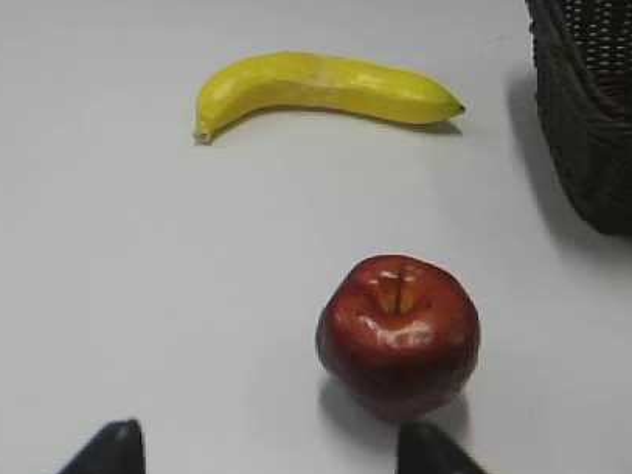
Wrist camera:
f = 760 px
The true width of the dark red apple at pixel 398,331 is 7 centimeters.
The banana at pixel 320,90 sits 51 centimeters from the camera.
